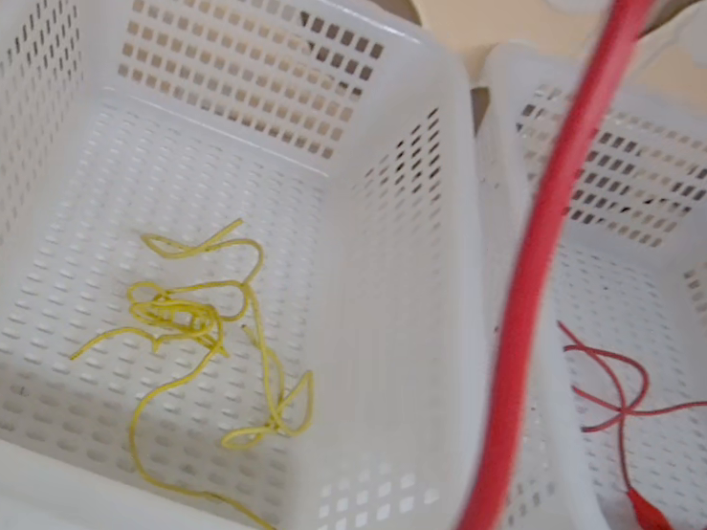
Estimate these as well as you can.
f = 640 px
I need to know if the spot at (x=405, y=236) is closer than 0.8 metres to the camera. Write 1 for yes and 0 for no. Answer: 1
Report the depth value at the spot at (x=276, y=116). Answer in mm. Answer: 470 millimetres.
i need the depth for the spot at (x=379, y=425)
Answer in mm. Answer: 319 millimetres.
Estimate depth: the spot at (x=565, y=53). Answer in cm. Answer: 51.6 centimetres.
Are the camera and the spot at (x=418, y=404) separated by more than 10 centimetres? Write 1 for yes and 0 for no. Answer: 1
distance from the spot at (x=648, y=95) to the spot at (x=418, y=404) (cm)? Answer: 32.6 centimetres.
